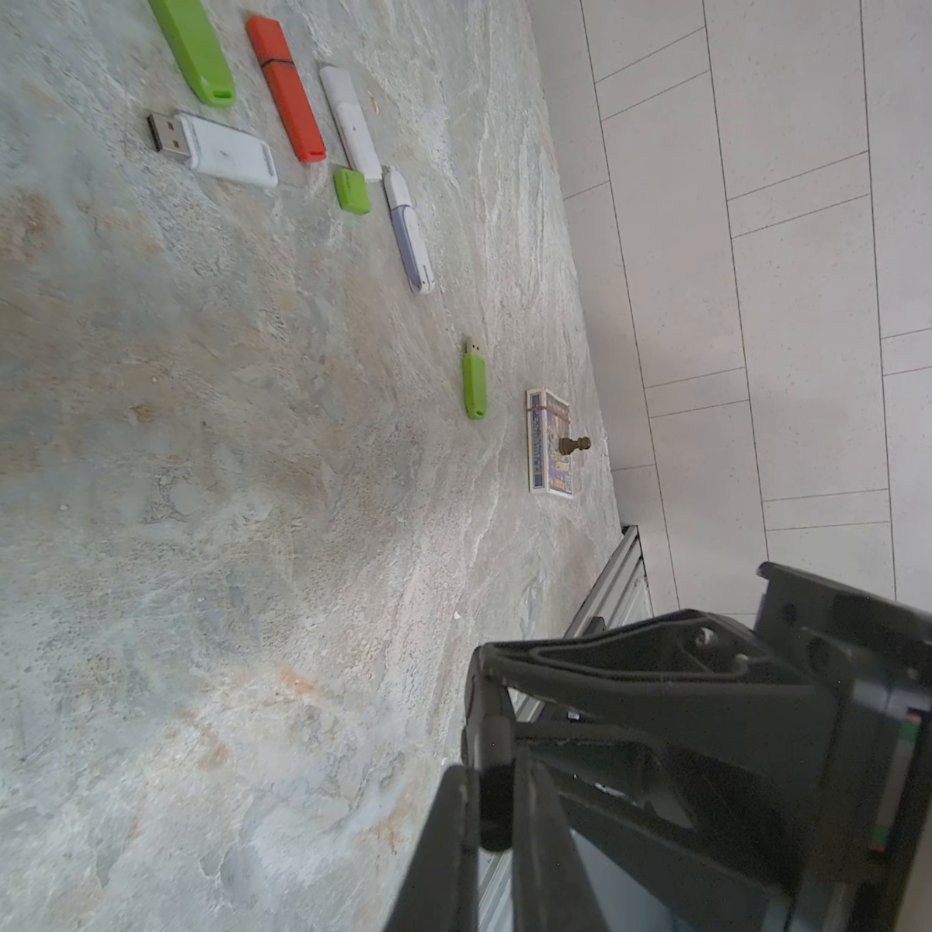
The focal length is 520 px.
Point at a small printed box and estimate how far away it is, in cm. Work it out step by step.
Position in the image: (547, 409)
Opposite edges: (546, 389), (551, 493)
Size in the image = sqrt((551 - 546)^2 + (493 - 389)^2) = 104 px
Physical size: about 8.7 cm
Depth = focal length * physical size / size in the image = 520 * 8.7 / 104 = 43.5 cm
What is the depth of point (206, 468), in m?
0.201
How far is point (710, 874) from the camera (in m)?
0.120
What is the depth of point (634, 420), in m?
0.692
